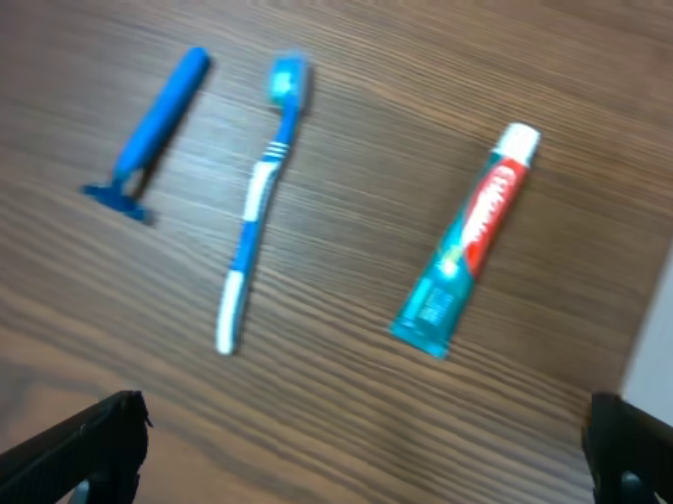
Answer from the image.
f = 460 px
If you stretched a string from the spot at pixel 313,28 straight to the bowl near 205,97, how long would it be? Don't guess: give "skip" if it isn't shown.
skip
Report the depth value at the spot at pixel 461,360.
26.8 centimeters
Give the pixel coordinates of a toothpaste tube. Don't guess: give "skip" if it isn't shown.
464,240
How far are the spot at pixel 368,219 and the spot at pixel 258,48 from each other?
13.0 centimeters
